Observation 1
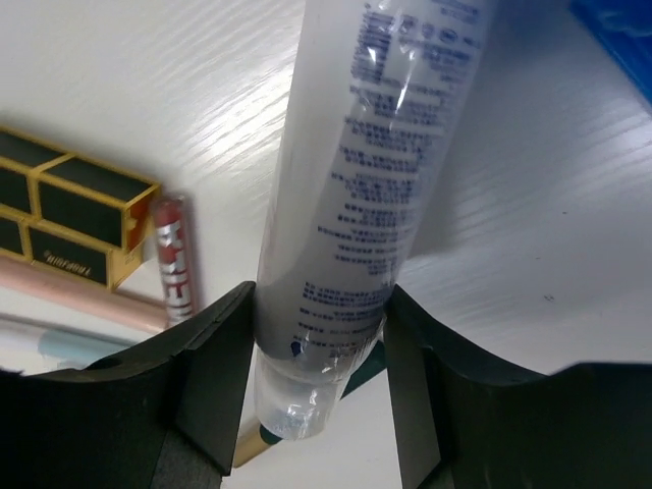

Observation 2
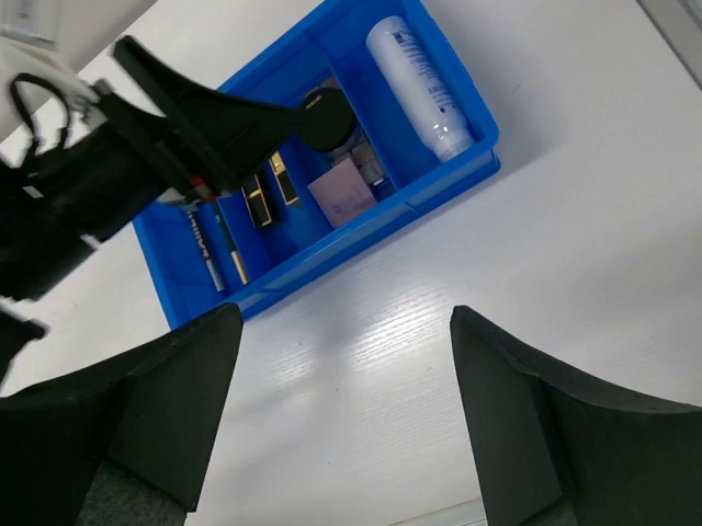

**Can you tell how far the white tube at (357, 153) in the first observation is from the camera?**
Around 3.7 inches.

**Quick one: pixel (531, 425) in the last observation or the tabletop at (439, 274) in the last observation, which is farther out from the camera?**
The tabletop at (439, 274) in the last observation.

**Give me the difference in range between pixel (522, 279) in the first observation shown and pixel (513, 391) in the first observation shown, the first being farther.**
Around 4.3 inches.

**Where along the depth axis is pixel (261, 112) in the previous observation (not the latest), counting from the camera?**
Around 5.4 inches.

